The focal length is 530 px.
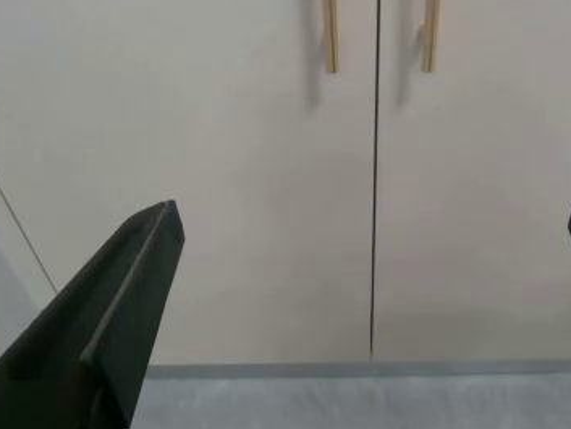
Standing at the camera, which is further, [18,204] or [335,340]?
[335,340]

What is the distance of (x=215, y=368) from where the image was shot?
34.28 inches

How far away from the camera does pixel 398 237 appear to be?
59.3 centimetres

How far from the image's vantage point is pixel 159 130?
0.531 meters

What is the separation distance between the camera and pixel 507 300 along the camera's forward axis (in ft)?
2.121

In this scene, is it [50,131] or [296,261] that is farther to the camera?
[296,261]

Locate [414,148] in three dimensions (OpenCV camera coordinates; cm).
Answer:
(12.9, -6.5, 51.5)

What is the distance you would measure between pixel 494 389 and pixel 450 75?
56.9cm

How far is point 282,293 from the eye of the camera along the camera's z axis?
669mm

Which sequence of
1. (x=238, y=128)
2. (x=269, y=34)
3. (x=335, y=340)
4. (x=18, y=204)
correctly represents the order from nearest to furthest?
(x=269, y=34)
(x=238, y=128)
(x=18, y=204)
(x=335, y=340)

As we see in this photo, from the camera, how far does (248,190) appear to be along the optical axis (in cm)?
56.8

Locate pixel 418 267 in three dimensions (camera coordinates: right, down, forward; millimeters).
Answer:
(160, 64, 621)

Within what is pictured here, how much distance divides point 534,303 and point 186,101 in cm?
48.4

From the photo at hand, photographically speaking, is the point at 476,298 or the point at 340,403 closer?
the point at 476,298

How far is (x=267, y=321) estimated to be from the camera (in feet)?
2.319

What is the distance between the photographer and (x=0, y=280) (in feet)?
2.132

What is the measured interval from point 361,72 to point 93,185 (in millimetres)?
306

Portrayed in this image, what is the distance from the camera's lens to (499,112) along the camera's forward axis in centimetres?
48.2

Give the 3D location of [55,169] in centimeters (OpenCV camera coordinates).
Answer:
(-23.3, -4.6, 57.1)

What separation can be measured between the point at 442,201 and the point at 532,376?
1.481ft

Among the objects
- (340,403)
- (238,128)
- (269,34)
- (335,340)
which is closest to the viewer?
(269,34)

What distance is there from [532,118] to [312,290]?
1.068ft

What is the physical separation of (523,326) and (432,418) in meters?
0.221
